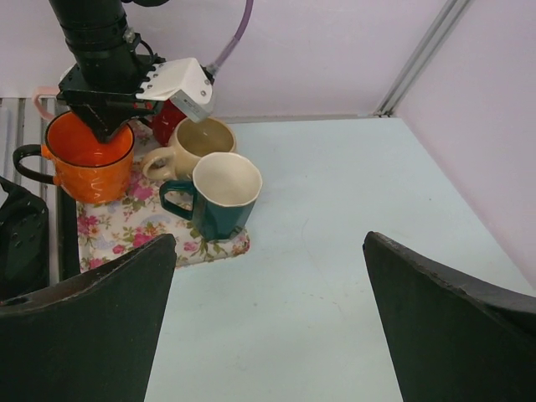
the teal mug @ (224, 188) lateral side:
Left.
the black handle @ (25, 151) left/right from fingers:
10.6 inches left.
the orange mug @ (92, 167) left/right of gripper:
Left.
